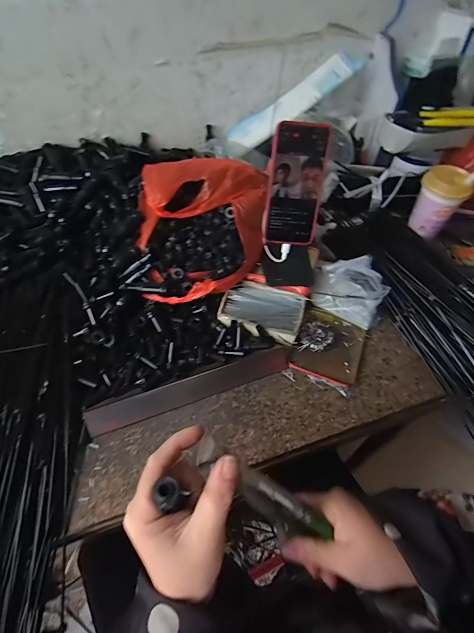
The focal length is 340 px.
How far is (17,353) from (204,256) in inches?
12.09

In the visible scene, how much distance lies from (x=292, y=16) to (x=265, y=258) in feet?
1.65

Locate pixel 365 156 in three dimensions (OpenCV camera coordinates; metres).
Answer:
(0.317, -0.395, 0.831)

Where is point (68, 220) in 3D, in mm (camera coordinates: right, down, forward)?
(-289, -164, 575)

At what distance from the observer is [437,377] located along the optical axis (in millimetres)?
504

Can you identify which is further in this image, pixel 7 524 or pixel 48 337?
pixel 48 337

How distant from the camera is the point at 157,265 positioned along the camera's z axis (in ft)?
1.79

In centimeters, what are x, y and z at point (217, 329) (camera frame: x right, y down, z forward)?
(-3.1, 2.0, 52.1)

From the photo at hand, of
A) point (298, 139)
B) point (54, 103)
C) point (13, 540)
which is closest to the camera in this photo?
point (13, 540)

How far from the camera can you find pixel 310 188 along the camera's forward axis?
1.604 feet

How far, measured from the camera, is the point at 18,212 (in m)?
0.60

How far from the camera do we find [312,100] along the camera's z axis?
0.73m

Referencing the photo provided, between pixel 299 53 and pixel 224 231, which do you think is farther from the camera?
pixel 299 53

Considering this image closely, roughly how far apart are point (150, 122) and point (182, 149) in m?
0.08

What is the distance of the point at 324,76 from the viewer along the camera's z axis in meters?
0.71

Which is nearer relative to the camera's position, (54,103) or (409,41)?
(54,103)

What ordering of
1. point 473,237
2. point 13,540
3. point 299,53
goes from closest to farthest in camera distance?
point 13,540 < point 299,53 < point 473,237

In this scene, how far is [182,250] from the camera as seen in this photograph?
0.57m

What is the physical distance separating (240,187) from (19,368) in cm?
43.8

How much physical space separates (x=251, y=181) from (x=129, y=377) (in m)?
0.39

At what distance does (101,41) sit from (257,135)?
1.112ft

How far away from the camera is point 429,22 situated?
719 mm

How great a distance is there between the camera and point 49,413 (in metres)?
0.43
